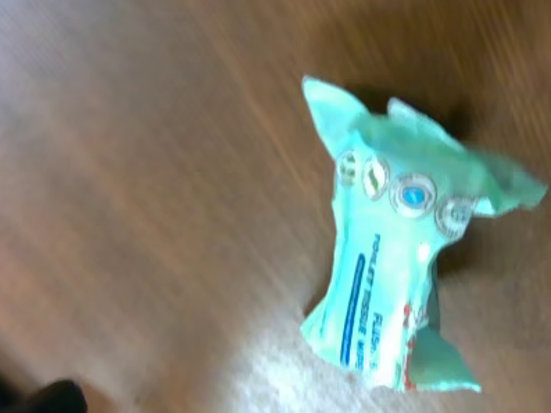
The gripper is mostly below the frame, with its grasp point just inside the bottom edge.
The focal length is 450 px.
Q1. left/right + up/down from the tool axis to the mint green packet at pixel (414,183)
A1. 24 millimetres right / 30 millimetres up

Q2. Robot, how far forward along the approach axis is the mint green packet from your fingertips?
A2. 58 millimetres

